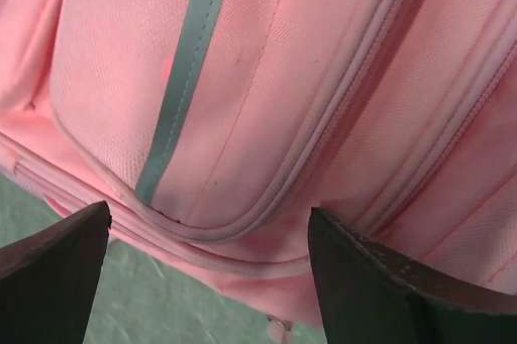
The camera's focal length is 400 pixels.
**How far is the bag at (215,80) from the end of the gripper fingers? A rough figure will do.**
about 2 inches

